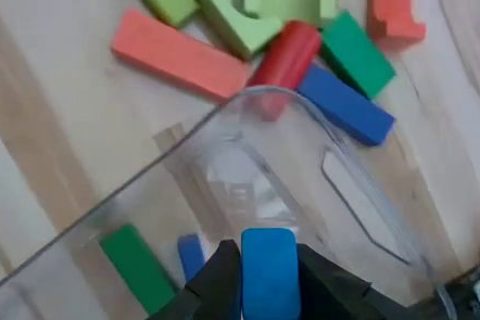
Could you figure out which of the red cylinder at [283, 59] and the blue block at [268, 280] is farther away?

The red cylinder.

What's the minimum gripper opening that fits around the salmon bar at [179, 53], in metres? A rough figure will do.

0.03 m.

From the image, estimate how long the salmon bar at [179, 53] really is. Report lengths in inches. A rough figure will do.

3 in.

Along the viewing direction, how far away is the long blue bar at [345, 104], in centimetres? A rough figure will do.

25 cm.

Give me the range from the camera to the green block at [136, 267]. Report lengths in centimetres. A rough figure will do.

24 cm.

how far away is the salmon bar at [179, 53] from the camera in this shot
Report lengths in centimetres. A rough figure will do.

23 cm.

